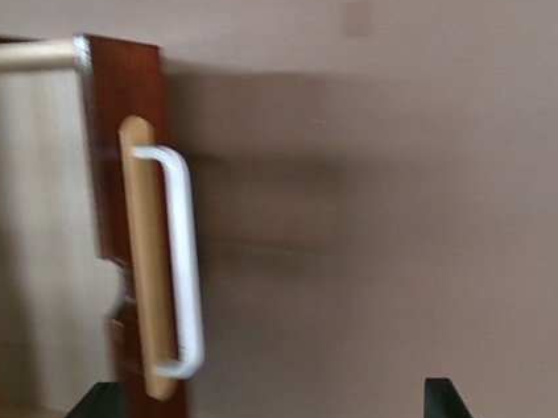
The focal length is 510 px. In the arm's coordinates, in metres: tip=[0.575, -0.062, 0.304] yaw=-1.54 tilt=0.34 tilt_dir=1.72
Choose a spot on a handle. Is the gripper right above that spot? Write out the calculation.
Handle: at (185, 257)
Where the gripper would land: (408, 193)
Gap right in the image ≈ -0.131 m
Gap up in the image ≈ -0.026 m
Image right, in the arm's axes = (cos(yaw), sin(yaw)) = (cos(-1.54), sin(-1.54)) = (0.031, -1.000)
Image up, in the arm's axes = (-sin(yaw), cos(yaw)) = (1.000, 0.031)
Move = gap right × image right + gap up × image up = -0.131 × (0.031, -1.000) + (-0.026) × (1.000, 0.031) = (-0.030, 0.130) m
Goal = tip + move = (0.575, -0.062) + (-0.030, 0.130) = (0.545, 0.068) m
Length of the move = √((-0.030)² + 0.130²) = 0.133 m
Lined up (within 0.02 m)? 0.133 ≥ 0.02, so no
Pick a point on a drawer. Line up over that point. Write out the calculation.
Drawer: at (29, 272)
Where the gripper would land: (408, 193)
Gap right in the image ≈ -0.282 m
Gap up in the image ≈ -0.055 m
Image right, in the arm's axes = (cos(yaw), sin(yaw)) = (cos(-1.54), sin(-1.54)) = (0.031, -1.000)
Image up, in the arm's axes = (-sin(yaw), cos(yaw)) = (1.000, 0.031)
Move = gap right × image right + gap up × image up = -0.282 × (0.031, -1.000) + (-0.055) × (1.000, 0.031) = (-0.064, 0.280) m
Goal = tip + move = (0.575, -0.062) + (-0.064, 0.280) = (0.511, 0.218) m
Length of the move = √((-0.064)² + 0.280²) = 0.287 m
Lined up to begin with (within 0.02 m)? 0.287 ≥ 0.02, so no
